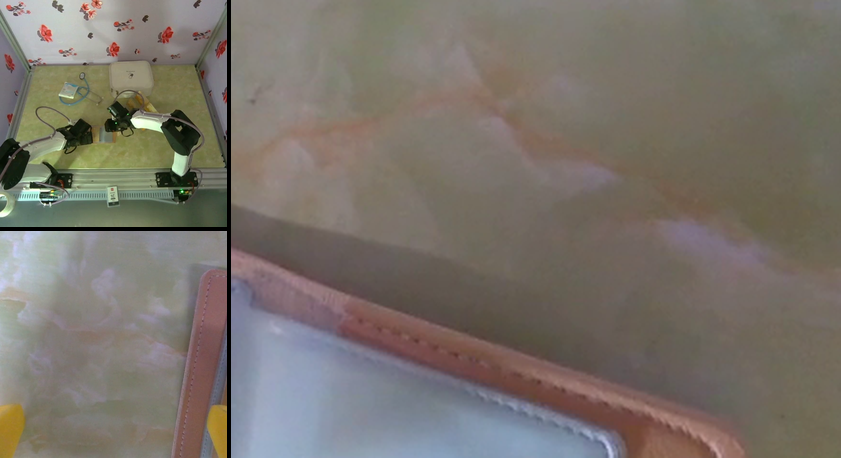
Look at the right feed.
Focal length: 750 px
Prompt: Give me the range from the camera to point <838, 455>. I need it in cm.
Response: It's roughly 10.1 cm from the lens.

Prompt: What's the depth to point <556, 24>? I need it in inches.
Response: Looks like 4.3 in.

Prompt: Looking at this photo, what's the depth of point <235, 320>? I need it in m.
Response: Point <235, 320> sits about 0.122 m away.

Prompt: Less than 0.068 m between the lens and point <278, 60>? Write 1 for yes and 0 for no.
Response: 0

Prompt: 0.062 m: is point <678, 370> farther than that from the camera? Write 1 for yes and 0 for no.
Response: 1

